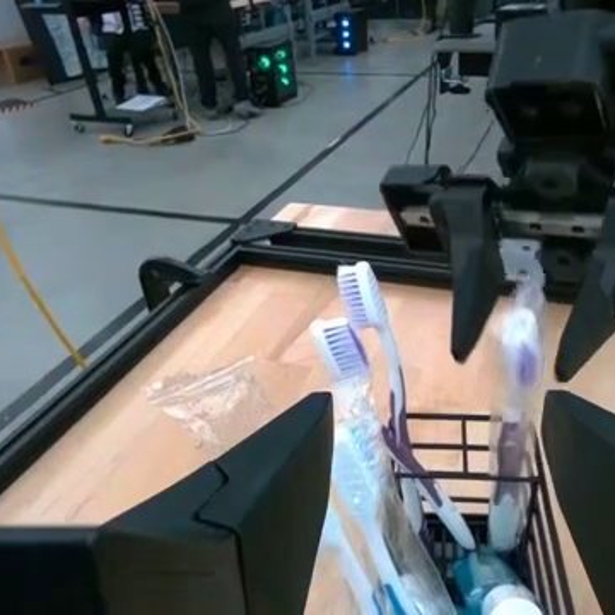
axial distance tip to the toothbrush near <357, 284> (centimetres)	12.7
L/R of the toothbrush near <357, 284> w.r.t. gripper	left
